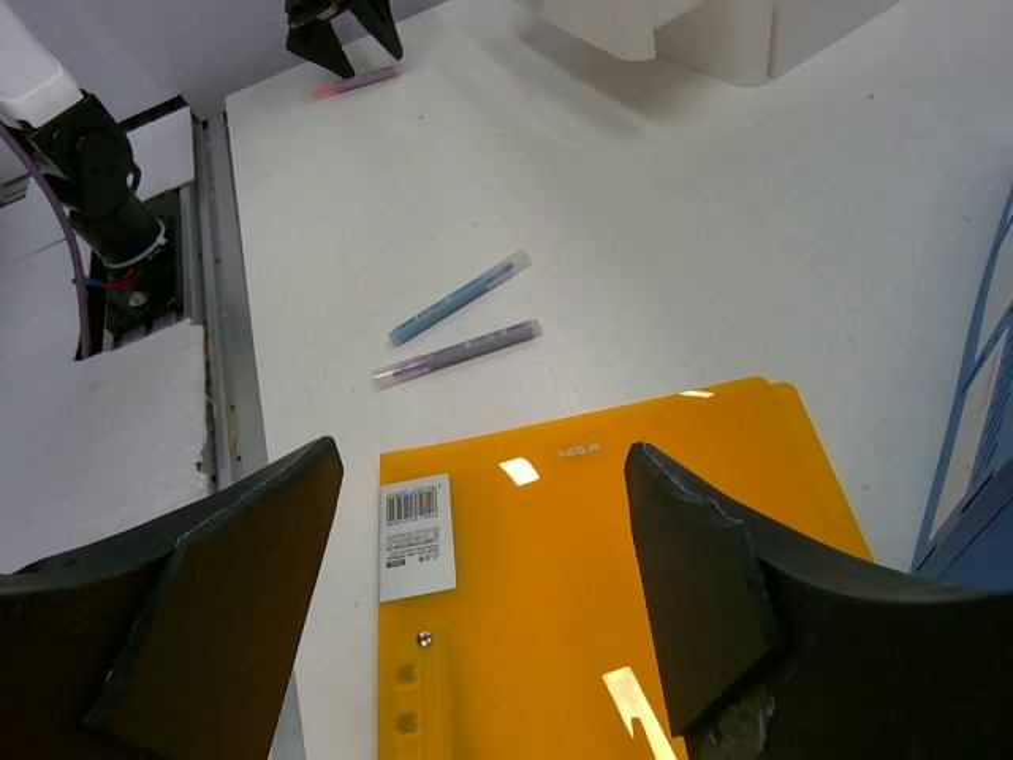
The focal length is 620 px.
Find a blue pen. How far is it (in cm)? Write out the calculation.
Location: (518, 262)
Edges: (391, 341), (527, 256)
Span in the image = √((527 - 391)² + (341 - 256)²) = 160 px
Real span ≈ 12.1 cm
Distance = focal length · real span / span in the image = 620 · 12.1 / 160 = 46.9 cm
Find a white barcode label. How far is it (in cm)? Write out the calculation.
Location: (417, 529)
Edges: (417, 480), (417, 594)
Span in the image = 594 - 480 = 114 px
Real span ≈ 6.7 cm
Distance = focal length · real span / span in the image = 620 · 6.7 / 114 = 36.4 cm
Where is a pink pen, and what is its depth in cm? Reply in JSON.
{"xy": [382, 75], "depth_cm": 71.3}
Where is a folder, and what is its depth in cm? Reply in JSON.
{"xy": [526, 661], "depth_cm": 29.9}
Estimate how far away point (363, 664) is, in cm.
32.4
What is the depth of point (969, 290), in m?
0.367
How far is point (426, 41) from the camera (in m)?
0.742
